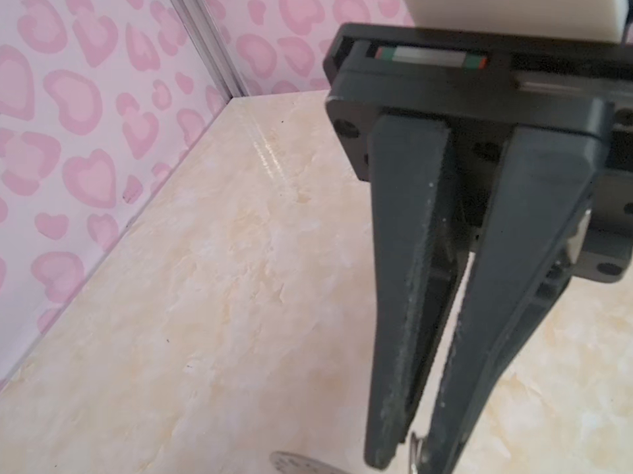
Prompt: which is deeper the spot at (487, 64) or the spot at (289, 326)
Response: the spot at (289, 326)

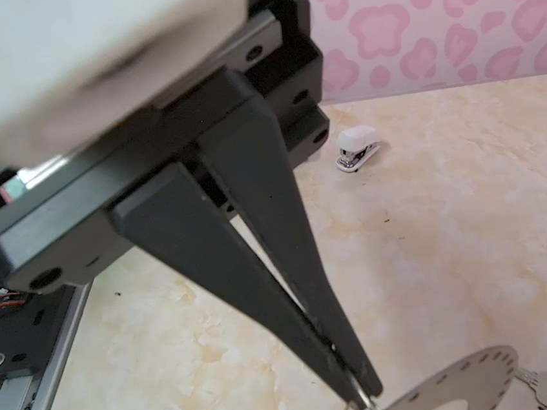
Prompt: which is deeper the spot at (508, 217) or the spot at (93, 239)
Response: the spot at (508, 217)

